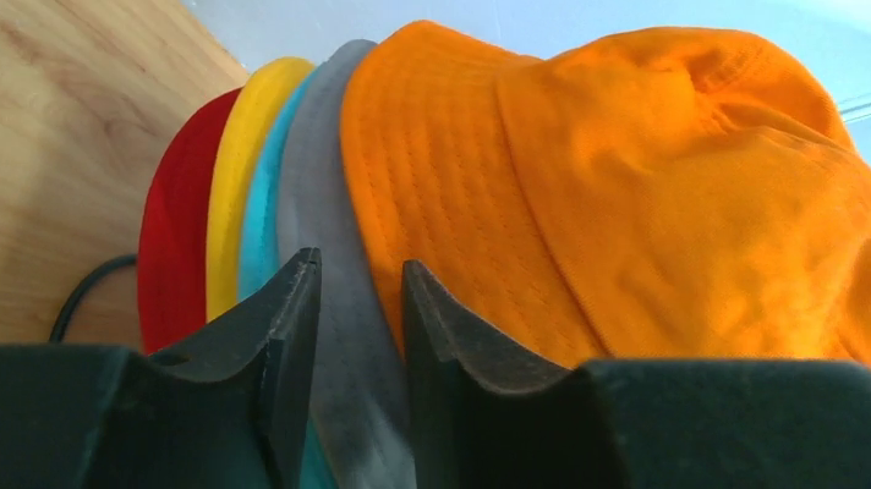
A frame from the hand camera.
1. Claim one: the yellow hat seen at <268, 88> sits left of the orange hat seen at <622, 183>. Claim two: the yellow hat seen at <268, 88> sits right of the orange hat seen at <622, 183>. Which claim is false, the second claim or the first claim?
the second claim
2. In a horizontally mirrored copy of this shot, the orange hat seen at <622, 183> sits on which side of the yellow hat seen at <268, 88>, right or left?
left
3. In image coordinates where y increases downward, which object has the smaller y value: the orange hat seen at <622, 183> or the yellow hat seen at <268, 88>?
the yellow hat
